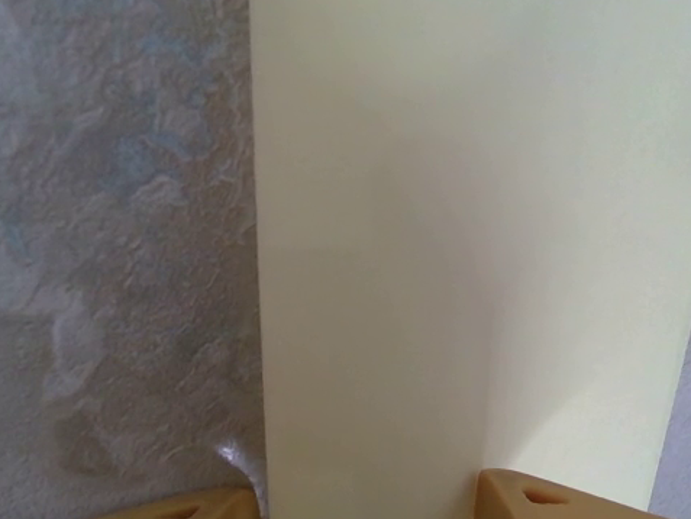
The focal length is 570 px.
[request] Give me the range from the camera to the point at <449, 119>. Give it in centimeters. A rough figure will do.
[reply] about 8 centimeters
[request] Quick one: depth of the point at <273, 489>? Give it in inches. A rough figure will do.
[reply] about 4 inches
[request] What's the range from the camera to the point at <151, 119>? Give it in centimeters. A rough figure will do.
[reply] about 7 centimeters
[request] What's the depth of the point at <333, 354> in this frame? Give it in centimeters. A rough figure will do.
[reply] about 9 centimeters
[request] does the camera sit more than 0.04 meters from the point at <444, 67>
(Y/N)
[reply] Y
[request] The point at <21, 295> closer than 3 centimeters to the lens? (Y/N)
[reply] N
